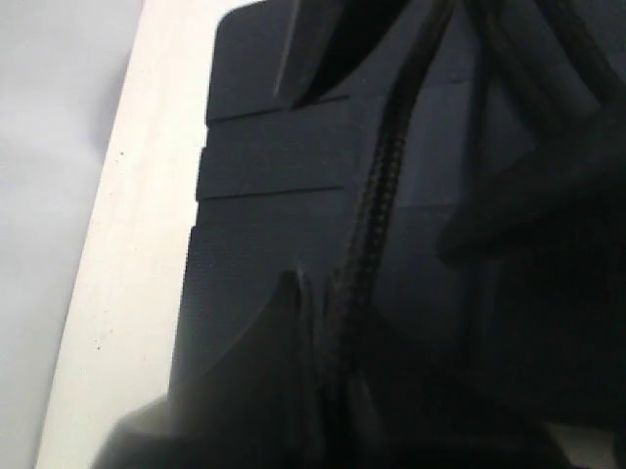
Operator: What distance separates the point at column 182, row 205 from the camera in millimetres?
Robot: 319
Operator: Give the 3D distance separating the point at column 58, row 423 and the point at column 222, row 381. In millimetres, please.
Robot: 328
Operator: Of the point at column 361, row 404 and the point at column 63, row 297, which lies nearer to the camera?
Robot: point at column 361, row 404
